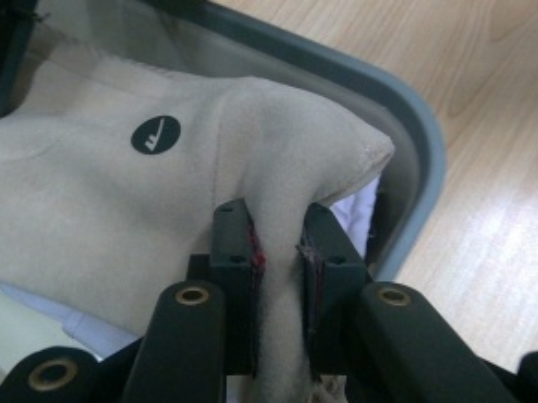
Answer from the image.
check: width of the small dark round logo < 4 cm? yes
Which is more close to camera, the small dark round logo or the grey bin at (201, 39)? The nearer one is the small dark round logo.
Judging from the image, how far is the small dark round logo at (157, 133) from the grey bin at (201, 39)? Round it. About 7 cm apart.
